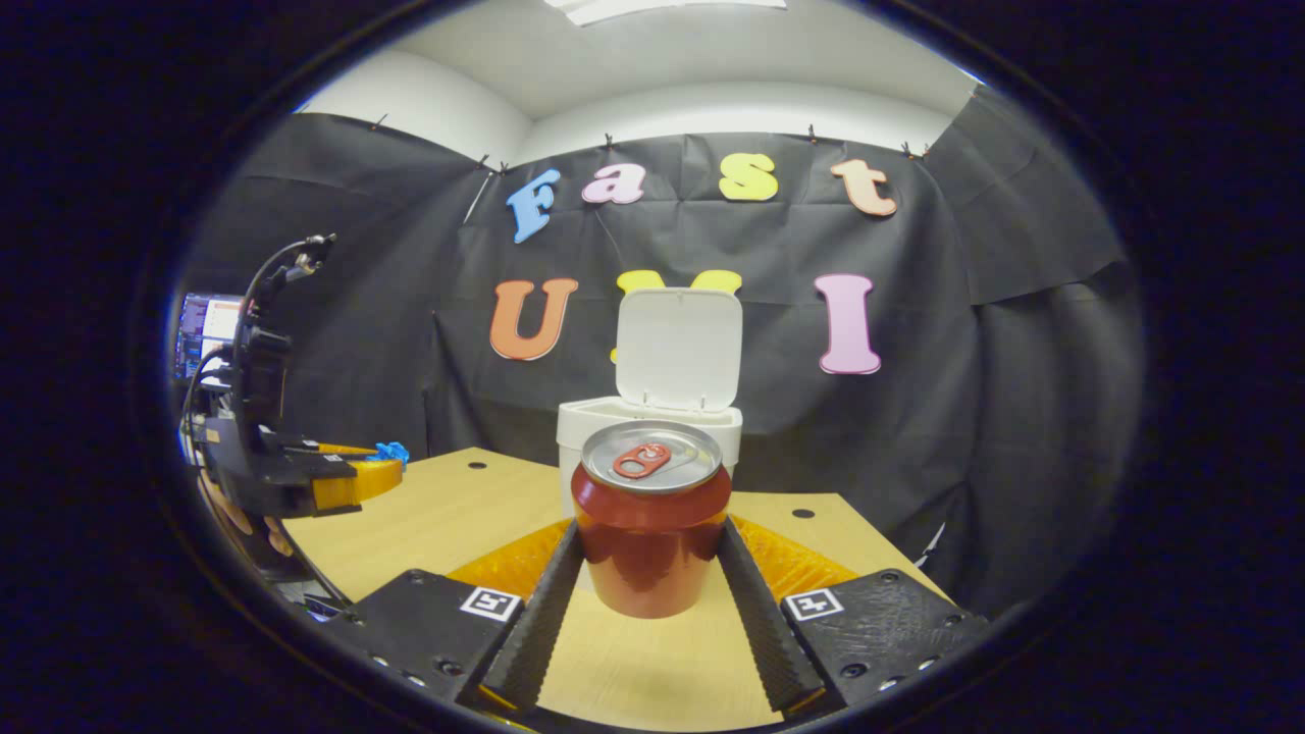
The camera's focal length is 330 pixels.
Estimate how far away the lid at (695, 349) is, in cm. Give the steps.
True size ≈ 19.4 cm
Edges: (616, 346), (740, 351)
Size in pixels = √((740 − 616)² + (351 − 346)²) = 124 px
Depth = focal length × true size ÷ size in pixels = 330 × 19.4 ÷ 124 = 51.6 cm
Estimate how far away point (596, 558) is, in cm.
11.5
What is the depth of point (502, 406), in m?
0.961
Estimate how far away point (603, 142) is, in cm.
103.1
